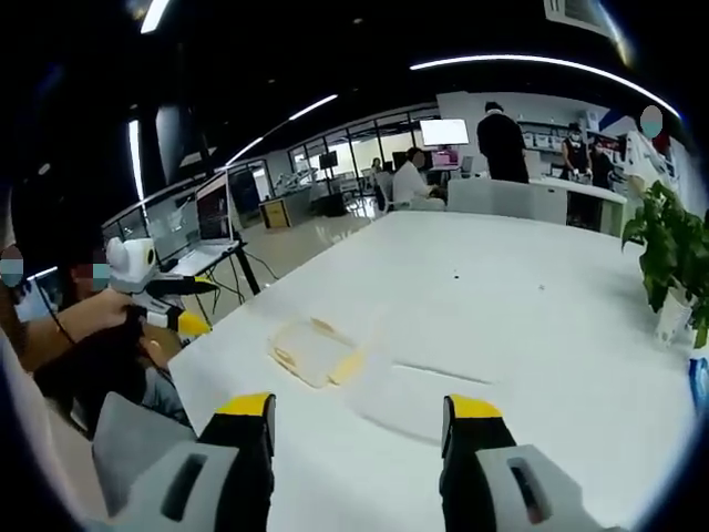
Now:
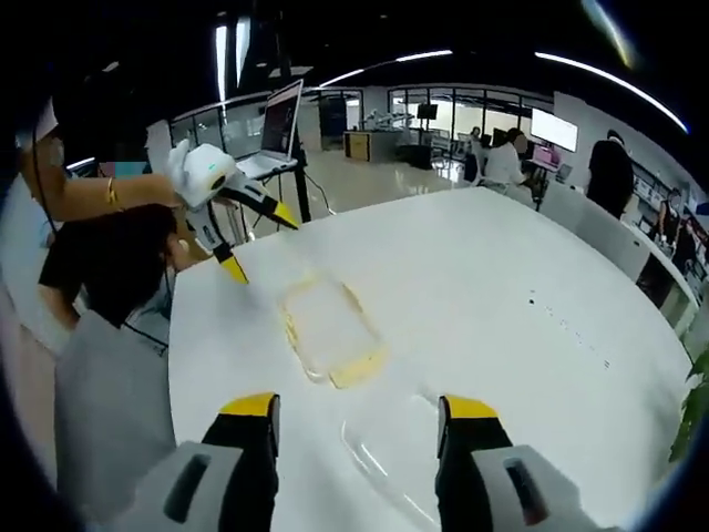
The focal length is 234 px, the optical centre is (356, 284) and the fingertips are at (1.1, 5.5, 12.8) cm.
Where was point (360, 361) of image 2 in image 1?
[345, 363]
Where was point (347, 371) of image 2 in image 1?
[338, 372]
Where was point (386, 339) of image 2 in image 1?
[359, 343]
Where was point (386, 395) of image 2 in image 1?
[372, 374]
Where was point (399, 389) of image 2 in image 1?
[380, 367]
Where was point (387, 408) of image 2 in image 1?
[377, 382]
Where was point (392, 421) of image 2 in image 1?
[385, 388]
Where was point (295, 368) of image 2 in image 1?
[299, 385]
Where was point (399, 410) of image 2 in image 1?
[387, 380]
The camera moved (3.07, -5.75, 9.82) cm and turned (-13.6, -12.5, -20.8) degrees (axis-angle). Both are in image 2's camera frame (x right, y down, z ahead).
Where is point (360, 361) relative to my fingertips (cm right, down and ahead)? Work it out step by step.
Match in image 1: (345, 363)
Lens distortion: small
With the camera's turn undone = (345, 363) rotated by (13.6, 12.5, 20.8) degrees = (378, 306)
Shift in y = 306 - 361 = -55 px
Pixels from centre = 306 - 284 = 22 px
Depth = (focal length * move down - pixels from centre * move ahead) / shift = (234 * (-5.75) - 22 * 9.82) / (-55) = (-1345.5 - 216.04) / (-55) = -1561.54 / (-55) = 28.4 cm
Right of the camera ~ 0.6 cm
Down from the camera ~ 9.8 cm
From the fingertips = (right, down, depth) - fingertips = (0.6, 9.8, 28.4) - (1.1, 5.5, 12.8) = (-0.5, 4.3, 15.6) cm
Is that point where the fingertips would close? no
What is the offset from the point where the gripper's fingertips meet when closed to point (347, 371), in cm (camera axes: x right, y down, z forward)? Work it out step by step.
Match in image 1: (338, 372)
Lens distortion: small
With the camera's turn undone = (338, 372) rotated by (13.6, 12.5, 20.8) degrees = (369, 311)
Shift in y = 311 - 371 = -60 px
Pixels from centre = 311 - 284 = 27 px
Depth = (focal length * move down - pixels from centre * move ahead) / shift = (234 * (-5.75) - 27 * 9.82) / (-60) = (-1345.5 - 265.14) / (-60) = -1610.64 / (-60) = 26.8 cm
Right of the camera ~ -1.1 cm
Down from the camera ~ 10.5 cm
From the fingertips = (right, down, depth) - fingertips = (-1.1, 10.5, 26.8) - (1.1, 5.5, 12.8) = (-2.2, 5.0, 14.0) cm
Is that point where the fingertips would close? no
